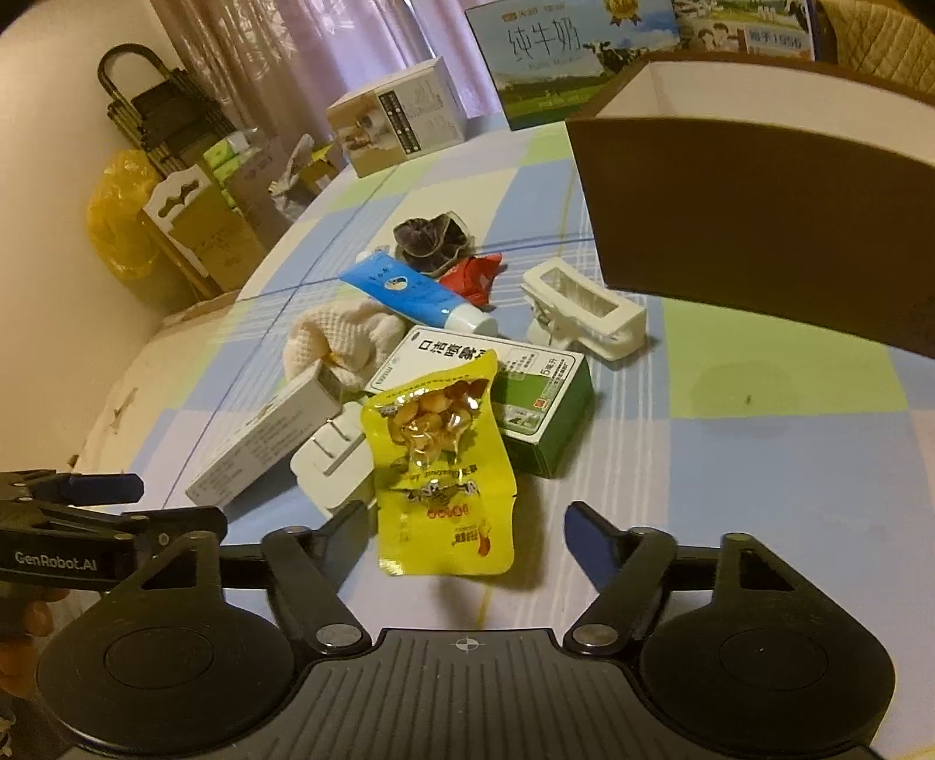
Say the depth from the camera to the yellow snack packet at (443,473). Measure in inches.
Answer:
approximately 7.8 inches
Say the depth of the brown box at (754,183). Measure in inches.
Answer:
approximately 6.3 inches
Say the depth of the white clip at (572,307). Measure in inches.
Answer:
approximately 9.4 inches
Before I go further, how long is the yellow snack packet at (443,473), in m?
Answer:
approximately 0.101 metres
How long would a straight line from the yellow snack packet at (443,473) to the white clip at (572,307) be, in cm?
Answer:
approximately 11.9 centimetres
